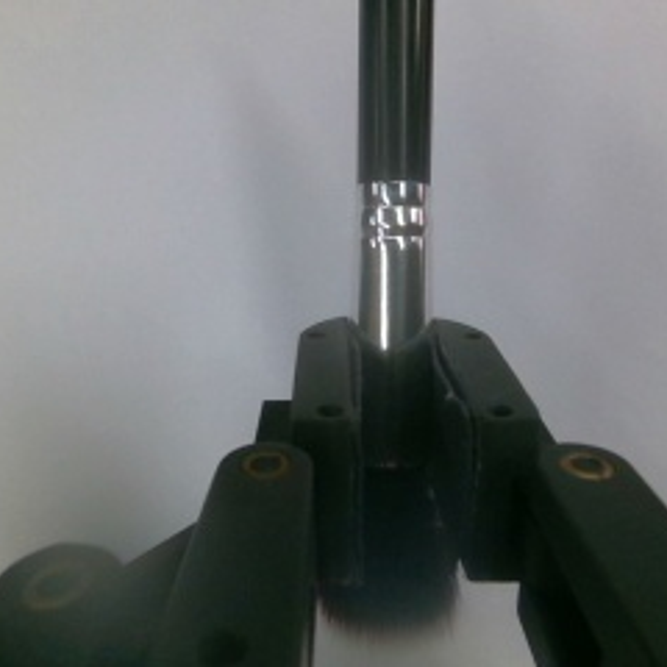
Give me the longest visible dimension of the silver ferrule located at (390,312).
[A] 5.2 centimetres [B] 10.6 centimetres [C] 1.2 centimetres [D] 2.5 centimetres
[D]
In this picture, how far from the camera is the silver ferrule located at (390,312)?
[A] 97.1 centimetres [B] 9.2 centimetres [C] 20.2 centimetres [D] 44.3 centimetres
[B]
